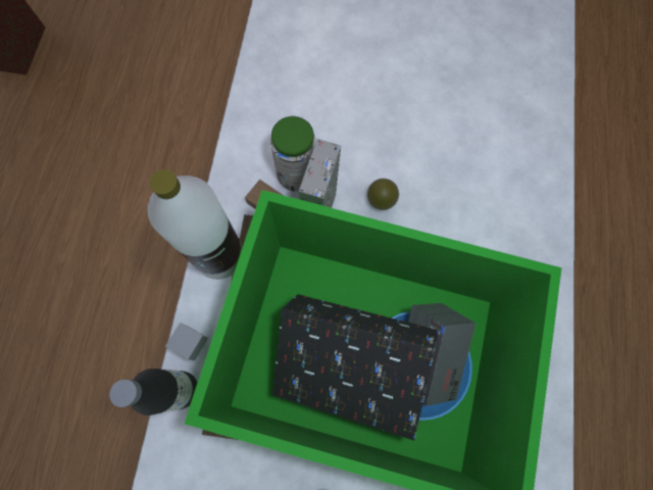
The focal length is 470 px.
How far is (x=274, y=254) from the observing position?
0.783 m

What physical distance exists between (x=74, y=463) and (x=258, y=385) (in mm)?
1036

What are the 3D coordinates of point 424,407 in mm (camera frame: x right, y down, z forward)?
(154, 254, 727)

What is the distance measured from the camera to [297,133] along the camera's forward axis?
28.47 inches

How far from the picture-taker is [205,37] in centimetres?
187.1

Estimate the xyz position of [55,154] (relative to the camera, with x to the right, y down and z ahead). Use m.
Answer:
(-0.995, -0.332, 1.711)

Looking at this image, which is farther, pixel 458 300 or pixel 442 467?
pixel 458 300

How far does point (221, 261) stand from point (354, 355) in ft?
0.822

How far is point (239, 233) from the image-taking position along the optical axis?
82.9 centimetres

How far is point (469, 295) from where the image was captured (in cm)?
79.2

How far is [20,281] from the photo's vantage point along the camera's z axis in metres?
1.576

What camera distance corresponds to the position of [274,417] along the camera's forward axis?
0.740 meters

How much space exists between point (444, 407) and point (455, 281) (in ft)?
0.641

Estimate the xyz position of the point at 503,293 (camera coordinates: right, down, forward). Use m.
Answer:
(0.277, 0.076, 0.728)

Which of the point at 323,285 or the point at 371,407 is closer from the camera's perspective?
the point at 371,407

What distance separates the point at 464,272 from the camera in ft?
2.222

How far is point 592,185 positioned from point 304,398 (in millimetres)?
1527

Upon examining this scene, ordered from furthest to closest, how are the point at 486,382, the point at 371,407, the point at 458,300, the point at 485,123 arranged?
the point at 485,123, the point at 458,300, the point at 486,382, the point at 371,407

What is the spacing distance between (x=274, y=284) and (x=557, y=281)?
1.432ft

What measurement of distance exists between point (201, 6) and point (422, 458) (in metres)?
1.889

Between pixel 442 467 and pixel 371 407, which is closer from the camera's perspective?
pixel 371 407

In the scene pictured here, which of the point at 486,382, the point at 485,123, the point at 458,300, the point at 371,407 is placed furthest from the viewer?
the point at 485,123

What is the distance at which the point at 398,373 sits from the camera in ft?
2.021
